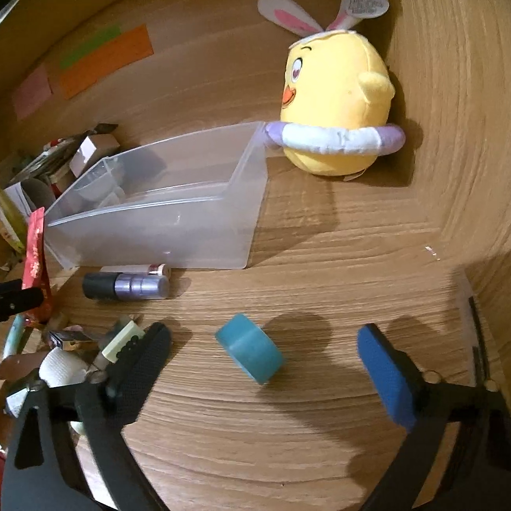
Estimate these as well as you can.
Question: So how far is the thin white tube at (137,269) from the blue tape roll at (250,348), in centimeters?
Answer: 14.0

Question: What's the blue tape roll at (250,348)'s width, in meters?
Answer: 0.020

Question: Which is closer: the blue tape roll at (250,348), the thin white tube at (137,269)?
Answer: blue tape roll

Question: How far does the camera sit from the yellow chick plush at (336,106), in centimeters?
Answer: 18.0

